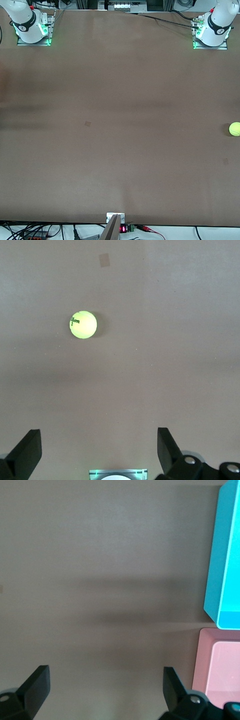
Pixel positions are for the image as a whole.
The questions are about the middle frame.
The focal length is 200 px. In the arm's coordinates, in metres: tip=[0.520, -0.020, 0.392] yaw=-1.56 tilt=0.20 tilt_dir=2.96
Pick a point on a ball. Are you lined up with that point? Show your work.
Ball: at (83, 325)
Going straight down, the gripper lands at: (114, 338)
Offset right in the image ≈ -0.073 m
Offset up in the image ≈ 0.046 m
Image right, in the arm's axes = (cos(yaw), sin(yaw)) = (cos(-1.56), sin(-1.56)) = (0.011, -1.000)
Image up, in the arm's axes = (-sin(yaw), cos(yaw)) = (1.000, 0.011)
Move = offset right · image right + offset up · image up = -0.073 · (0.011, -1.000) + 0.046 · (1.000, 0.011) = (0.045, 0.074) m
Target = tip + move = (0.520, -0.020) + (0.045, 0.074) = (0.565, 0.054) m
Distance to move = √(0.045² + 0.074²) = 0.087 m
Lined up (within 0.02 m)? 0.087 ≥ 0.02, so no
